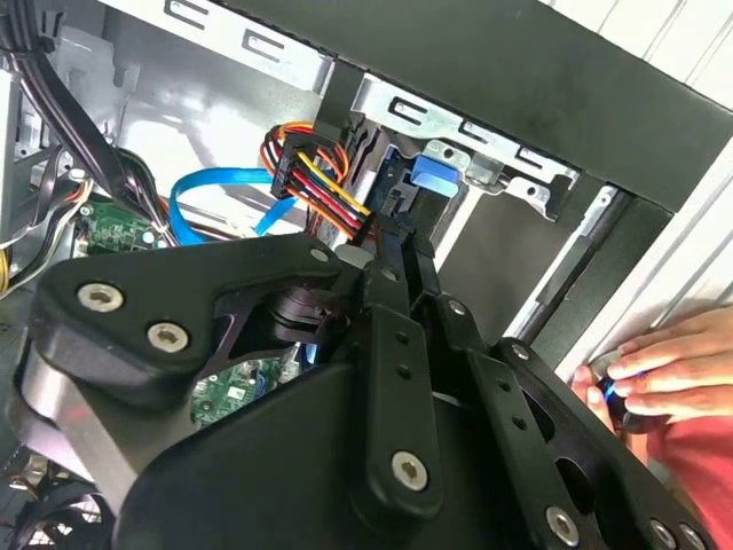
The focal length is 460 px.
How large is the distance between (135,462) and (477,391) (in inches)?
2.38

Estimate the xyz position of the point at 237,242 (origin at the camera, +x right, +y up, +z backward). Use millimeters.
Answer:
(-28, 7, -99)

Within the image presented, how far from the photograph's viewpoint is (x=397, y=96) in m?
0.14

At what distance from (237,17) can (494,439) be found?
0.416 ft

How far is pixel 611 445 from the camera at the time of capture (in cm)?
9.5

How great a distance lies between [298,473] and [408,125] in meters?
0.12

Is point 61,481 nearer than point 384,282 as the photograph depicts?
No

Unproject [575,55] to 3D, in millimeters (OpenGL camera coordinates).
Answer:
(64, 65, -135)

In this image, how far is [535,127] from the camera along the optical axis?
0.14 m

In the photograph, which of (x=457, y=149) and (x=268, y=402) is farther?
(x=457, y=149)

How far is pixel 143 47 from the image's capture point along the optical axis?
10.88 inches

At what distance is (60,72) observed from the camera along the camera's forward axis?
227mm

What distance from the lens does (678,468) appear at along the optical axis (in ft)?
2.06

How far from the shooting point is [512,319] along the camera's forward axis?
190 mm

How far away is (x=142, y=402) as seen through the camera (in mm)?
67

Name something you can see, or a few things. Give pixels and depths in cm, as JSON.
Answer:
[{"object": "disk", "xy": [432, 175], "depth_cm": 16.1}]

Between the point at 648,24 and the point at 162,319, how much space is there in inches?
14.14

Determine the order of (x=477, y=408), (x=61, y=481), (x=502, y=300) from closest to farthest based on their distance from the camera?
1. (x=477, y=408)
2. (x=502, y=300)
3. (x=61, y=481)
